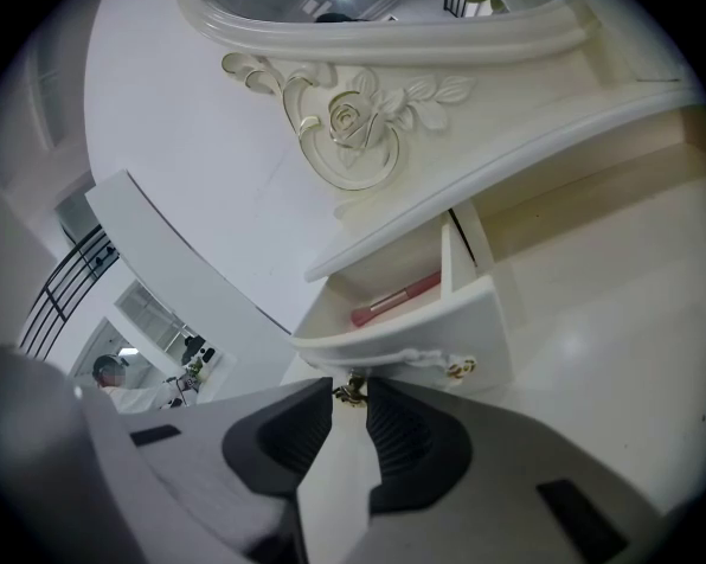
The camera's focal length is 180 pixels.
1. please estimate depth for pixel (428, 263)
156 mm
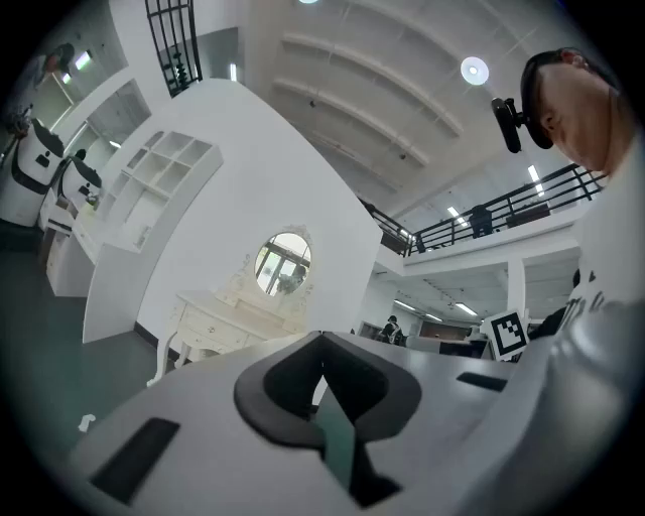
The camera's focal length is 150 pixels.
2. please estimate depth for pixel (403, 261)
3547 mm
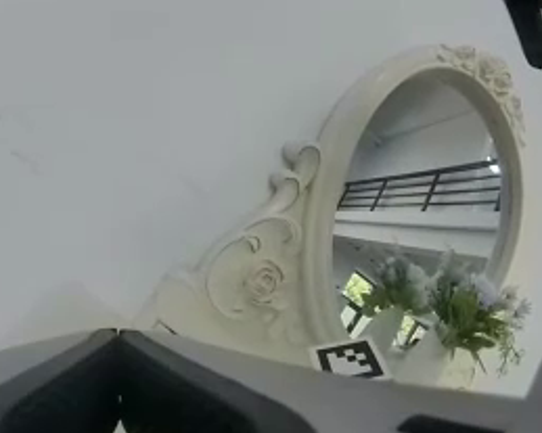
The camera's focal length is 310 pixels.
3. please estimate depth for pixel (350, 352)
329 mm
